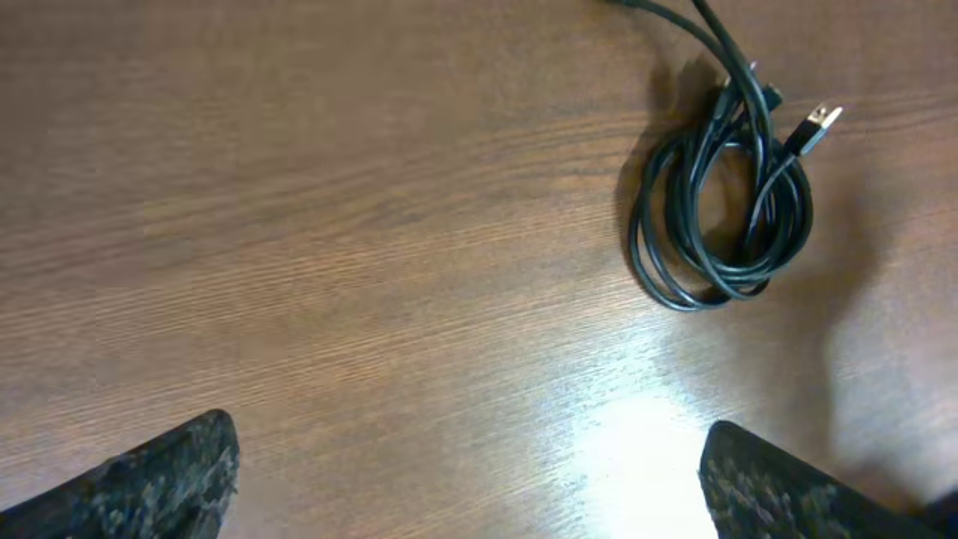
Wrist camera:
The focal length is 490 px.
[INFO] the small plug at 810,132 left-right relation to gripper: right
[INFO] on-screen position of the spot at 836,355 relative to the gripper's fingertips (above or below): above
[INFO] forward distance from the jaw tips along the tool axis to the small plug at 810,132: 0.236 m
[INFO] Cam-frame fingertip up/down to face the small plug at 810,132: up
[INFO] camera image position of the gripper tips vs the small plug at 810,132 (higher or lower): lower
